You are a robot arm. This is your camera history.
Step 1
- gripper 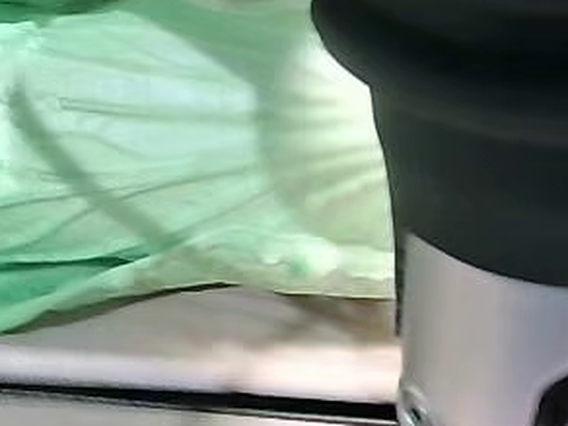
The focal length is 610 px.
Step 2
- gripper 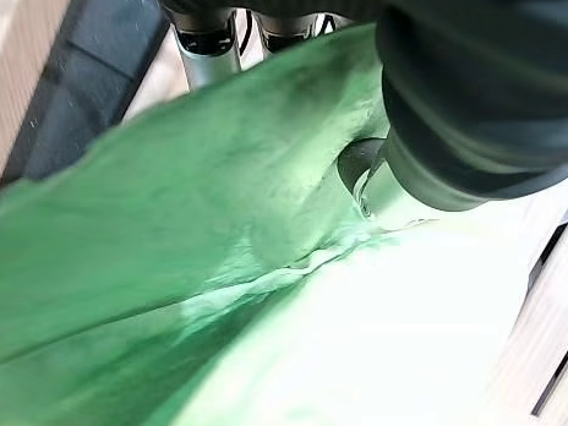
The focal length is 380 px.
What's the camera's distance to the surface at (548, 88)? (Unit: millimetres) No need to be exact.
56

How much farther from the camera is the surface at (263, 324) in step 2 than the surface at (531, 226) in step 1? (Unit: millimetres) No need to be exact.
119

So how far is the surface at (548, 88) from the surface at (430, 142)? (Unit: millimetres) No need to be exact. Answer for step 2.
27

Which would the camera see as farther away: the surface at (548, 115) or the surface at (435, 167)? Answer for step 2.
surface at (435, 167)

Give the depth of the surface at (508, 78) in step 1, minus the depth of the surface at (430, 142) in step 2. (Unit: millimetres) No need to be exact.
-29

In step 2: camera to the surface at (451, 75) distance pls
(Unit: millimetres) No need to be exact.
65

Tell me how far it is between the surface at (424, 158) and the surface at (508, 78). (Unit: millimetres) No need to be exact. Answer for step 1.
15

